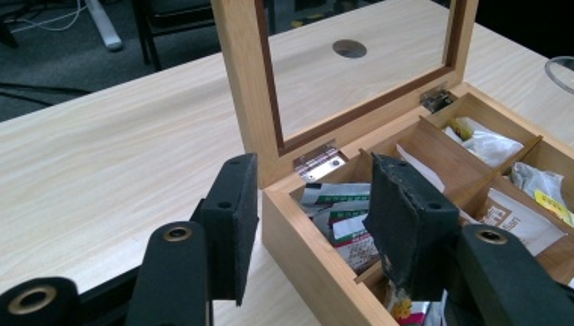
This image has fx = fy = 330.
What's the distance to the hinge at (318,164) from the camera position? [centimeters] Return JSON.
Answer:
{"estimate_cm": 23.2}
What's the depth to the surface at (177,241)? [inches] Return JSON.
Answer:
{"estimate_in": 2.6}
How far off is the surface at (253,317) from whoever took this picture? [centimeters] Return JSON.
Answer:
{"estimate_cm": 23.3}
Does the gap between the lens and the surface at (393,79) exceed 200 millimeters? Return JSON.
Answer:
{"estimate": true}
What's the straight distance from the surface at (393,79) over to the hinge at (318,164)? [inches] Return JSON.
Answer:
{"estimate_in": 3.8}
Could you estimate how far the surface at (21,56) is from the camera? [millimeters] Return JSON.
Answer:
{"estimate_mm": 1424}
